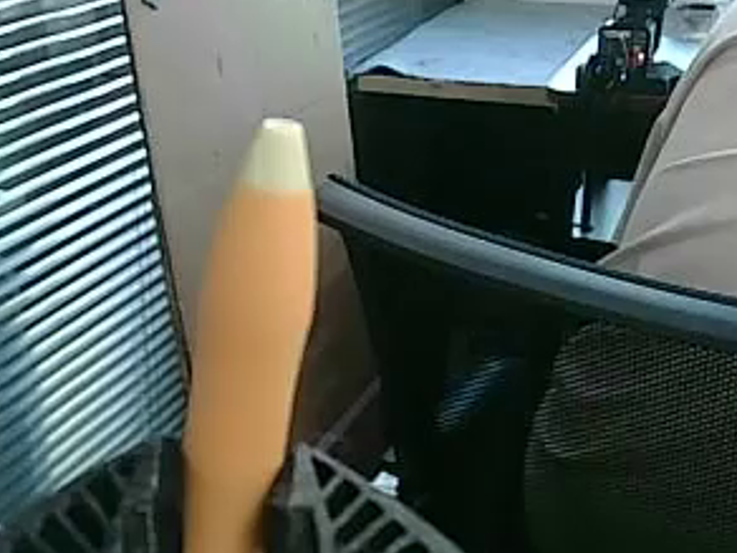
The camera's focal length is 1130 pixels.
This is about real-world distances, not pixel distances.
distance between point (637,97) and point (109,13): 543 millimeters
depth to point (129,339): 1271 millimeters
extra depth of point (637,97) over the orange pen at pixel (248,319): 1013 millimeters
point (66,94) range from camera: 1130 millimeters
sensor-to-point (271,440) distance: 132 millimeters
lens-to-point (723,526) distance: 710 millimeters
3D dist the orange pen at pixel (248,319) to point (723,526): 645 millimeters
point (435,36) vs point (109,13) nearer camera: Point (109,13)
